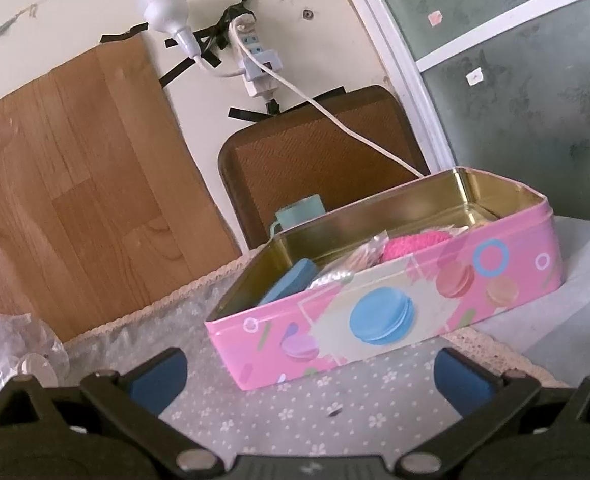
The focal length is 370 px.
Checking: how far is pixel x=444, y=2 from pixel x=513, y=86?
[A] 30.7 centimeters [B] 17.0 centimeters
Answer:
B
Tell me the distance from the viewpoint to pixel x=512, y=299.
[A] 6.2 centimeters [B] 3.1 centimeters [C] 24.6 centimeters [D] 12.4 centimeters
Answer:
C
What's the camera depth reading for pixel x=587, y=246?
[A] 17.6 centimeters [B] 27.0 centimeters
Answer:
B
